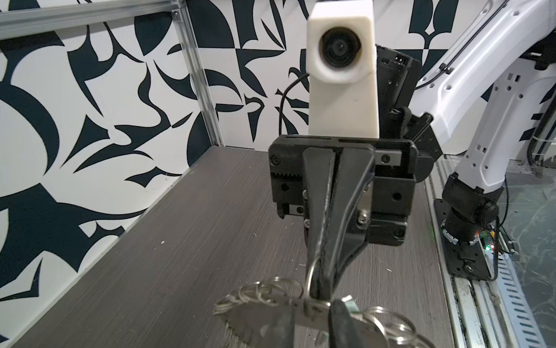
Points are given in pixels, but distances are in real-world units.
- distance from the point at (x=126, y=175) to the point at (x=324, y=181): 26.5 inches
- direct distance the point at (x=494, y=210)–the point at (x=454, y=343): 8.7 inches
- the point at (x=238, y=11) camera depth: 27.8 inches
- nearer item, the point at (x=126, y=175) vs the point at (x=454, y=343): The point at (x=454, y=343)
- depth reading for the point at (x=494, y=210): 15.2 inches
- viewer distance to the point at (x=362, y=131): 6.4 inches
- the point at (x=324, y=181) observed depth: 5.2 inches
